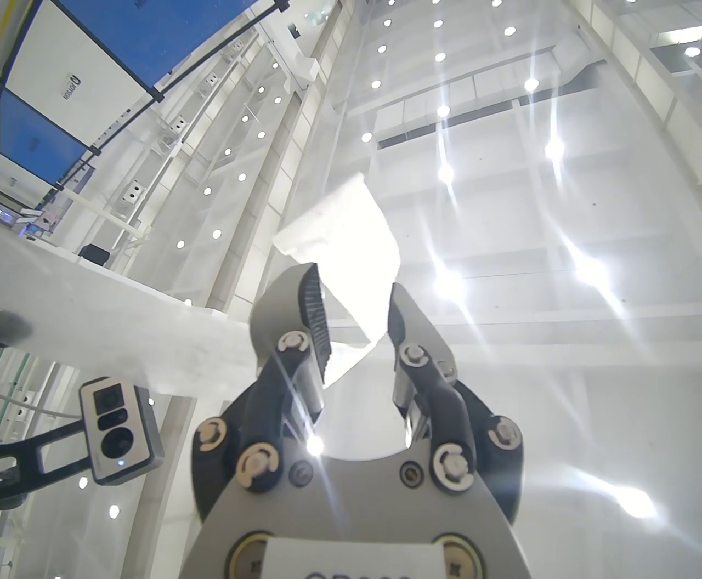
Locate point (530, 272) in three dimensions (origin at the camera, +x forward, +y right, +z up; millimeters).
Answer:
(4198, 2800, 284)

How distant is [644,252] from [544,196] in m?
1.732

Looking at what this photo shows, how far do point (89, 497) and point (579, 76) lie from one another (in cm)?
1270.6

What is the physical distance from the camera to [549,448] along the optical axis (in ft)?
10.609

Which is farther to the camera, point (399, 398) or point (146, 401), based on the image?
point (146, 401)

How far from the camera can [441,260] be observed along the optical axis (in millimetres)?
4867

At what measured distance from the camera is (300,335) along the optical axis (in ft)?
0.306

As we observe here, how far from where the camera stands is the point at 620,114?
14.123ft

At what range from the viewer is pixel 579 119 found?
15.103 feet

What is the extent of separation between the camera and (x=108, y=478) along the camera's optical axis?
0.141m

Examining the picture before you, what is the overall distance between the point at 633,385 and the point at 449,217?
3.717 meters

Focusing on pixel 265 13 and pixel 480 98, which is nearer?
pixel 265 13

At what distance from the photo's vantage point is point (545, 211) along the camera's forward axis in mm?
4404

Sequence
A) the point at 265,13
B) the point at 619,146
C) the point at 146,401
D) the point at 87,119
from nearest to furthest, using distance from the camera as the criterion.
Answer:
1. the point at 146,401
2. the point at 265,13
3. the point at 87,119
4. the point at 619,146

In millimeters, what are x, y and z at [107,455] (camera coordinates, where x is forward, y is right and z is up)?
(146, -152, -101)

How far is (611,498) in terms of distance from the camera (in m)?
2.758

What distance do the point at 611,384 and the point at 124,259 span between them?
29.129ft
